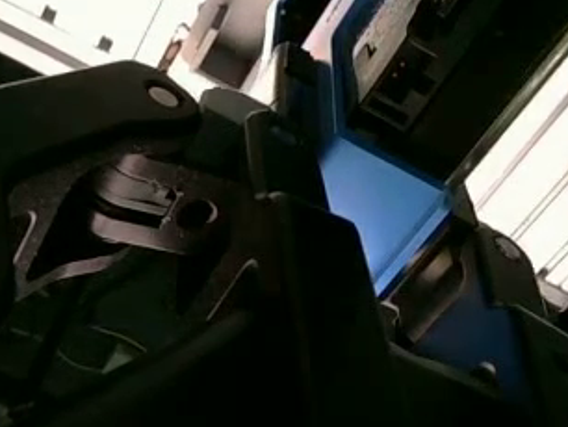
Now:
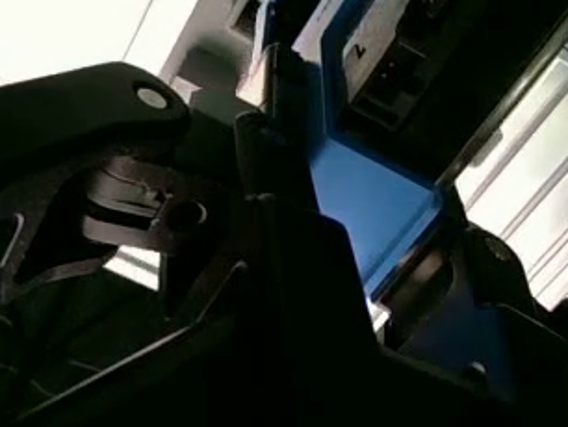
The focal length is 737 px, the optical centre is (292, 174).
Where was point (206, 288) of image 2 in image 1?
on the gripper
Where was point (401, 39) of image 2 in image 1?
moved
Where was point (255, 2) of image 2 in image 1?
out of view
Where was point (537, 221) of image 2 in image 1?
out of view
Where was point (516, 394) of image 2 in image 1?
on the gripper
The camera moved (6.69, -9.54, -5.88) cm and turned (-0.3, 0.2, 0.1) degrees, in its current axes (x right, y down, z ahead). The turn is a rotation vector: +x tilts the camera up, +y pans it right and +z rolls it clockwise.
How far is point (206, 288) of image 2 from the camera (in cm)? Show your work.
Match in image 1: it moves with the camera, so can't triangulate
Estimated depth ~ 10.0 cm
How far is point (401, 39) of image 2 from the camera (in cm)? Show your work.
Match in image 1: it moved, so can't triangulate
Estimated depth ~ 13.0 cm
